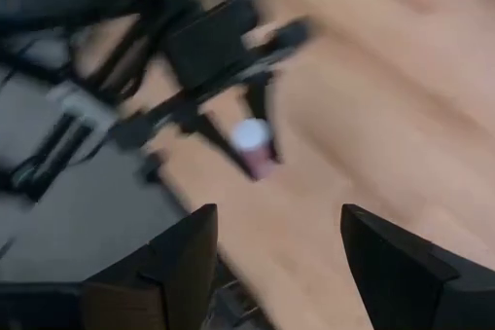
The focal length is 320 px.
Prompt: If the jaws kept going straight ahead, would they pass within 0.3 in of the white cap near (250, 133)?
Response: Nope.

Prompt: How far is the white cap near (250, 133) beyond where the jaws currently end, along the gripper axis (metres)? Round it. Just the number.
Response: 0.16

